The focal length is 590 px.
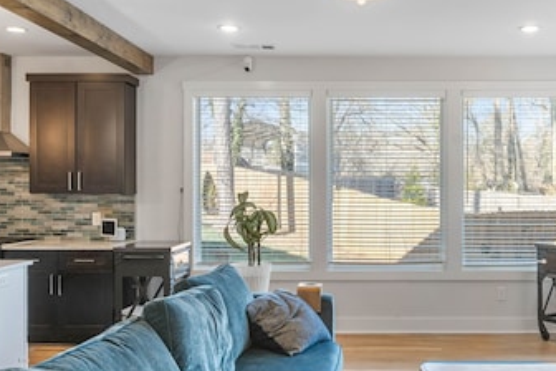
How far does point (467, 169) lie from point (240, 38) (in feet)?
7.70

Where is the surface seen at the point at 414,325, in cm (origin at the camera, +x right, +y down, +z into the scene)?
(126, 129, 532)

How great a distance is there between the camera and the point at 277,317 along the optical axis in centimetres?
325

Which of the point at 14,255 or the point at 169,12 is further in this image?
the point at 14,255

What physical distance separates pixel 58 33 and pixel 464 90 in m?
3.34

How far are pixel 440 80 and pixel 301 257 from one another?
6.90 feet

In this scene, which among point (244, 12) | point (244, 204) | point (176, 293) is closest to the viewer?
point (176, 293)

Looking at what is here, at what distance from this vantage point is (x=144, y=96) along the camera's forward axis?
581 centimetres

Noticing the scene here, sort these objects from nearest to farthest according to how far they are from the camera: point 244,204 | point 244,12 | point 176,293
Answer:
point 176,293
point 244,12
point 244,204

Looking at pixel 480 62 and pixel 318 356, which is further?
pixel 480 62

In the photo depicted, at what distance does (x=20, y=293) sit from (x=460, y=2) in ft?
11.3

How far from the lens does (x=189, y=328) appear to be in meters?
2.41

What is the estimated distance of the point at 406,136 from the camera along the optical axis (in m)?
5.42

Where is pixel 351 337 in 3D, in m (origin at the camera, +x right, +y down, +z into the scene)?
(0.67, 1.35, 5.26)

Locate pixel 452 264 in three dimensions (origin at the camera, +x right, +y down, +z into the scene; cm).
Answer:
(162, 73, 531)

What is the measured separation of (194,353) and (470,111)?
385 centimetres

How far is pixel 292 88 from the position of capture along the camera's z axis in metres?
5.56

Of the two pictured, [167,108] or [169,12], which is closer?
[169,12]

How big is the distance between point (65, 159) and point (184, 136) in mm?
1034

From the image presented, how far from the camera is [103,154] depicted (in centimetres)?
556

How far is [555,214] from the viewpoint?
524 cm

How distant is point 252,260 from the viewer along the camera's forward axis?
502 centimetres

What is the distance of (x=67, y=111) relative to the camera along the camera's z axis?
562 cm
